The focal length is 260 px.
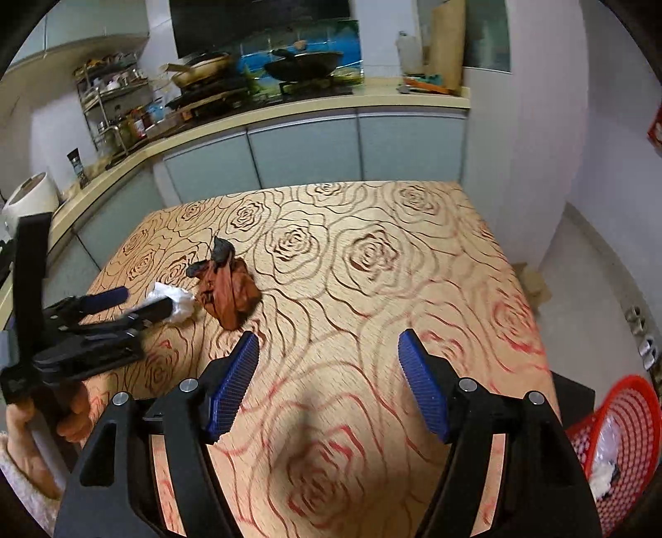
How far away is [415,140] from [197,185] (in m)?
0.799

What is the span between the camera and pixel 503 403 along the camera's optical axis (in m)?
0.066

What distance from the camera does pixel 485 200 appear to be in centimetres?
68.6

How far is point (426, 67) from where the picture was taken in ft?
2.489

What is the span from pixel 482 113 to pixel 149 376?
0.945 m

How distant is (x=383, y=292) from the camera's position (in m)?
0.238

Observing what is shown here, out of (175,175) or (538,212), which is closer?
(538,212)

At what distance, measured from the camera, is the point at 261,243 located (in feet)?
1.040

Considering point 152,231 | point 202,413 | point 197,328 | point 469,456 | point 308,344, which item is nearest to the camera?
point 469,456

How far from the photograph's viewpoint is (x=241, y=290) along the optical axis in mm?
224

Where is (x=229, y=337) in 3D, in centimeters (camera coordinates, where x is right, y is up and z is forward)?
(-9.4, -6.2, 22.2)

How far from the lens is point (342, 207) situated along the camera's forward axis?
0.355 m

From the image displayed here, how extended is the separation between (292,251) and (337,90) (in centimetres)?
82.3

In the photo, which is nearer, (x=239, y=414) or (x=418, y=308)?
(x=239, y=414)

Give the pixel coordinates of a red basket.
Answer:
(633,397)

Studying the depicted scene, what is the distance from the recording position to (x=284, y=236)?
322 mm

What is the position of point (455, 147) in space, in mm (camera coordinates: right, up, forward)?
(442, 435, 733)

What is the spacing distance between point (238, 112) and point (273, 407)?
888mm
